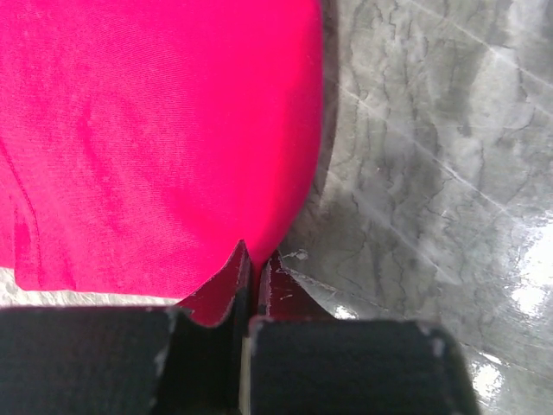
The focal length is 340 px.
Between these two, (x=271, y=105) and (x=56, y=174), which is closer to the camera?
(x=271, y=105)

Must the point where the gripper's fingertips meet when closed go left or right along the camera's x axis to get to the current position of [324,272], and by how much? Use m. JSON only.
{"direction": "right", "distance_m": 0.027}

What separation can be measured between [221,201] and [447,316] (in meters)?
0.102

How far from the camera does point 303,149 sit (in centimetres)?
13.4

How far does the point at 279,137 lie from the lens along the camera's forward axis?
13.5 cm

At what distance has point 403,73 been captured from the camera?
11.6 centimetres

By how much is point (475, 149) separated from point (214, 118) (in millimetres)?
101

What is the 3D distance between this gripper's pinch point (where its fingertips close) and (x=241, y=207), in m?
0.021

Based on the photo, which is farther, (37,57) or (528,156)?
(37,57)

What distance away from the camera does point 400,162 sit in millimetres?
122

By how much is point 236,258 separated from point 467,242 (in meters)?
0.080

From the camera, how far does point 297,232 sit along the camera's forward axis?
14.6cm

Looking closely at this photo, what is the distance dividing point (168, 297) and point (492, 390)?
15.0cm

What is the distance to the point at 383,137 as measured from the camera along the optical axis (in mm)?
123

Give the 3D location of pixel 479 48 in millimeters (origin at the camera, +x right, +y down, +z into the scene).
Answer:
(64, -50, 105)

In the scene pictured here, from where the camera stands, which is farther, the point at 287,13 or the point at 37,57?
the point at 37,57

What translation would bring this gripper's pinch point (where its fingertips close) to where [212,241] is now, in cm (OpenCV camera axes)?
(-2.4, -0.2, 1.2)

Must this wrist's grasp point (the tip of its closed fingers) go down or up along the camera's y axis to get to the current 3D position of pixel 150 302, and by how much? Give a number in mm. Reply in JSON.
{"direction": "down", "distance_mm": 35}

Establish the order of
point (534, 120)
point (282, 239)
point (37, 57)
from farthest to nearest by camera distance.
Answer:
1. point (37, 57)
2. point (282, 239)
3. point (534, 120)

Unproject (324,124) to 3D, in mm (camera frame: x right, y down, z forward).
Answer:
(19, -33, 133)

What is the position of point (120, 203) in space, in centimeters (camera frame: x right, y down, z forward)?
(-8.2, -0.3, 17.9)

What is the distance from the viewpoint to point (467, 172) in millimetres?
113

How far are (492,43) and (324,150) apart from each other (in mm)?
63

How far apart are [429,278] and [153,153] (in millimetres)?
133

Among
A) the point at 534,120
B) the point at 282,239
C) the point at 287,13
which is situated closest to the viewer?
the point at 534,120

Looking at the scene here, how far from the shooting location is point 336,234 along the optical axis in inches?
5.44

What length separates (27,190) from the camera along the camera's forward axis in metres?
0.206
